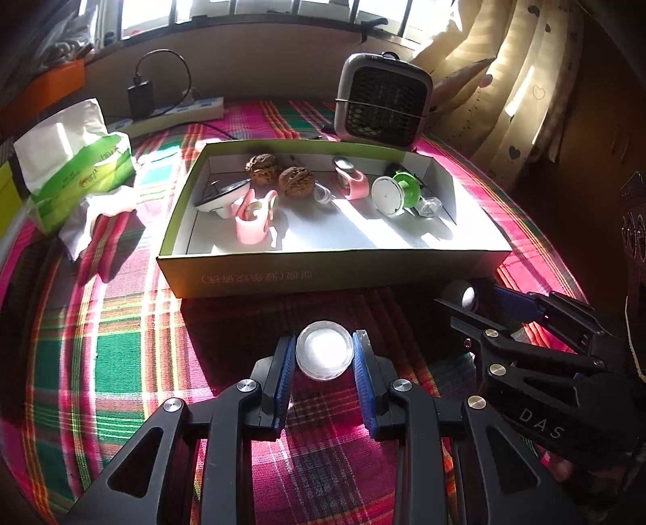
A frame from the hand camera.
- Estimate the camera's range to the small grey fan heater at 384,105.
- The distance between the lens and the small grey fan heater at 384,105 is 0.244 m.
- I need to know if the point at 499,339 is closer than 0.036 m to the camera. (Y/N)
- N
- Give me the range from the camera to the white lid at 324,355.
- The camera sees the white lid at 324,355 at a depth of 0.109 m.
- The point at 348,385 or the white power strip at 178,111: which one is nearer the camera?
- Comparing the point at 348,385 and the white power strip at 178,111, the smaller distance from the camera belongs to the point at 348,385.
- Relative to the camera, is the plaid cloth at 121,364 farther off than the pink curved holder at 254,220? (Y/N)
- N
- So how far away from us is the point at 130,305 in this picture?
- The camera sees the point at 130,305 at a depth of 0.120 m.
